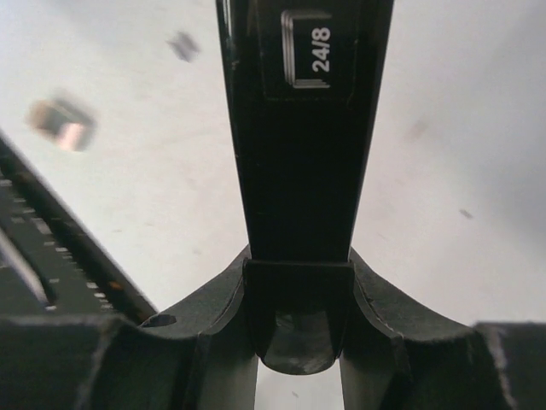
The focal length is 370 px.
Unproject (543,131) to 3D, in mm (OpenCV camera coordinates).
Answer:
(184, -50, 234)

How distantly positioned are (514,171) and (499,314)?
100 millimetres

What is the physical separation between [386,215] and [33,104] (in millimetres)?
391

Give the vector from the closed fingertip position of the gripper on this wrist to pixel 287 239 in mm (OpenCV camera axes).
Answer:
(-7, -8, -57)

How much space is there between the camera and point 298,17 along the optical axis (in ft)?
0.193

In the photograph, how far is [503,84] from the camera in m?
0.244

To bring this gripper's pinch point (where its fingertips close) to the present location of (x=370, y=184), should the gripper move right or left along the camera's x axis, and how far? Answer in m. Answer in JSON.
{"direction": "right", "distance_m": 0.064}

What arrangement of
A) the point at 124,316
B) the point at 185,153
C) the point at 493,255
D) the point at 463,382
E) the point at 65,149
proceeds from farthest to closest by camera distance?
1. the point at 65,149
2. the point at 124,316
3. the point at 185,153
4. the point at 493,255
5. the point at 463,382

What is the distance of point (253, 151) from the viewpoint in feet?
0.250

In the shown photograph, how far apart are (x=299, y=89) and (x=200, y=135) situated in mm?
283

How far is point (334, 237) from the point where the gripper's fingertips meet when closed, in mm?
61

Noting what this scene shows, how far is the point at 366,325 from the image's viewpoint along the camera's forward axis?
0.219 feet

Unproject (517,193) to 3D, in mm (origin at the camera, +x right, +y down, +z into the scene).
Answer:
(169, -8, 239)

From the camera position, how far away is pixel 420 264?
0.863 feet

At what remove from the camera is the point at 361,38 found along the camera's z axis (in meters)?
0.059

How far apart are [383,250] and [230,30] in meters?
0.239

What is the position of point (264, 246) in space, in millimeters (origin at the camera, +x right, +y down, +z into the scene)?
(-2, 11, 95)

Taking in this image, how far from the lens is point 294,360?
11.5 cm

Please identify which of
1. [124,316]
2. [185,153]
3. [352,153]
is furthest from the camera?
[124,316]

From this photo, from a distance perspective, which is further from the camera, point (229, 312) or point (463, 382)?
point (229, 312)

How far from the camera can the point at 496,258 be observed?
24.3 cm

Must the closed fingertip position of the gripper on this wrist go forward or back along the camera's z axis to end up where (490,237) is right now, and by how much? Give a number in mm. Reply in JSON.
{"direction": "forward", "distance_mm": 96}

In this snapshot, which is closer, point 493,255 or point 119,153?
point 493,255

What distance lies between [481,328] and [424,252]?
0.249 m

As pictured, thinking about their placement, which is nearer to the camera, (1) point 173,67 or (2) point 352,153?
(2) point 352,153

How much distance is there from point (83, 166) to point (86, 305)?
0.140 m

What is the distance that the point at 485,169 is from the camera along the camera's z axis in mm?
247
